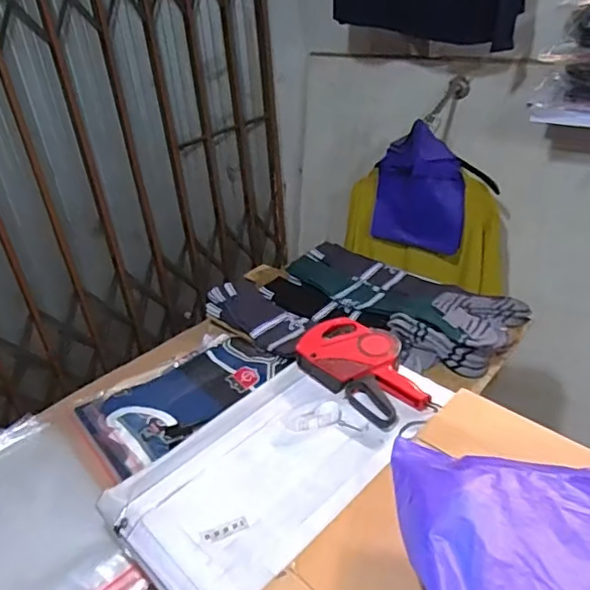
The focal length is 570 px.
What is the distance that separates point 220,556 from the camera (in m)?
0.679

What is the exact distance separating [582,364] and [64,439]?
146.5 cm

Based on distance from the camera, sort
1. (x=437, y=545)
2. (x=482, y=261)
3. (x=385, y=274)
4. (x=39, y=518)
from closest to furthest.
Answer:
(x=437, y=545), (x=39, y=518), (x=385, y=274), (x=482, y=261)

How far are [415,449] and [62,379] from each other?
1608 millimetres

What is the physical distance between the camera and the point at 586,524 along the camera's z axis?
0.513 metres

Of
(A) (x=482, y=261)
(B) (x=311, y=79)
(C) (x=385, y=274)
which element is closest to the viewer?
(C) (x=385, y=274)

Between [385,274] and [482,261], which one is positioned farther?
[482,261]

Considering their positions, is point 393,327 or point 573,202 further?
point 573,202

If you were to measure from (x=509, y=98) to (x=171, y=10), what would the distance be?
3.494 ft

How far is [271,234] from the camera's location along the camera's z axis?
239.6cm

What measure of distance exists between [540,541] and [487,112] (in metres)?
1.436

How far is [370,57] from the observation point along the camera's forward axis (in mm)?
1854

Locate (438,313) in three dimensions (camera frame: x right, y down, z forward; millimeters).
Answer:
(288, 37, 1140)

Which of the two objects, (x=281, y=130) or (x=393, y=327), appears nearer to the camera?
(x=393, y=327)

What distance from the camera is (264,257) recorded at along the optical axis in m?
2.424

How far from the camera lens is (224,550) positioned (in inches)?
27.05

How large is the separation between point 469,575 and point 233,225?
1927mm

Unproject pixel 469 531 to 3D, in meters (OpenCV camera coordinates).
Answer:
(0.157, 0.212, 0.511)

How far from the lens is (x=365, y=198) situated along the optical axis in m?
1.691

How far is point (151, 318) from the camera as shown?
2.123 m

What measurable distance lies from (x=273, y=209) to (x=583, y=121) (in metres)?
1.319

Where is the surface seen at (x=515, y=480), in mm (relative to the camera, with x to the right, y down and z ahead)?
(221, 186, 567)

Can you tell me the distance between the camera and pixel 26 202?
5.707 ft
